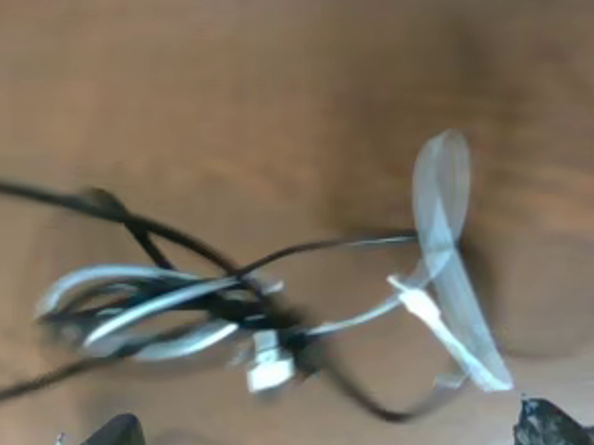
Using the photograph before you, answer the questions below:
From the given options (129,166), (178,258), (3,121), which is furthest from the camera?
(3,121)

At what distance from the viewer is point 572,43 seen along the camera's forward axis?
33.3cm

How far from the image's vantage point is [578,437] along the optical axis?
7.7cm

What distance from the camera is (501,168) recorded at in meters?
0.35

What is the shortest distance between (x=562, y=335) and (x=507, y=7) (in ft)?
0.59

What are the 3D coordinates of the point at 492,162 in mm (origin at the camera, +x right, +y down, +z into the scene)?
(106, -32, 354)

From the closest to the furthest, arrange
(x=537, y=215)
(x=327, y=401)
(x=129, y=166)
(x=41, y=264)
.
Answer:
(x=537, y=215) → (x=327, y=401) → (x=129, y=166) → (x=41, y=264)

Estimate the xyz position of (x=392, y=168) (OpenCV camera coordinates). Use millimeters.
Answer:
(58, -32, 399)

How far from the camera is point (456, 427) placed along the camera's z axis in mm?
348

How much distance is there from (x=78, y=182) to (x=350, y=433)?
39.9 cm

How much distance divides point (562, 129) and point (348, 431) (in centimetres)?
21.1

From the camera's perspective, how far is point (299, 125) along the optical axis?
460mm

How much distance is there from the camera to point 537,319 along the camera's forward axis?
12.82 inches

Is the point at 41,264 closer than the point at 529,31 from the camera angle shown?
No

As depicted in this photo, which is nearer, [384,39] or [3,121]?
[384,39]

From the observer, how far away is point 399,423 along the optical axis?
373 mm

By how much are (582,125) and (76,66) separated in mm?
537

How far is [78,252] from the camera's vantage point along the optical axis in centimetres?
64.3

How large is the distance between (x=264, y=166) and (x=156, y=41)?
0.653 feet

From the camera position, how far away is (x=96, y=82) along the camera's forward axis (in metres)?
0.66

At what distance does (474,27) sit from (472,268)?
0.14m

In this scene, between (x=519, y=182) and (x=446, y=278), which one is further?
(x=446, y=278)

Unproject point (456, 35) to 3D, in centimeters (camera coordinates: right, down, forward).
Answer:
(9.2, -10.8, 38.2)
